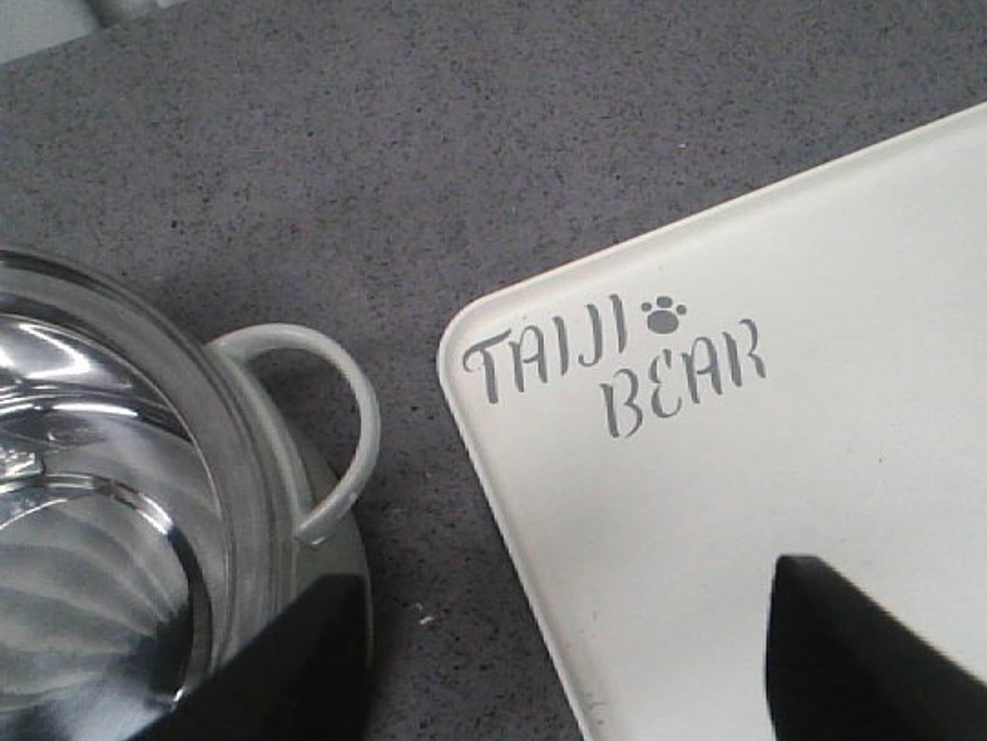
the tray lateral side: right
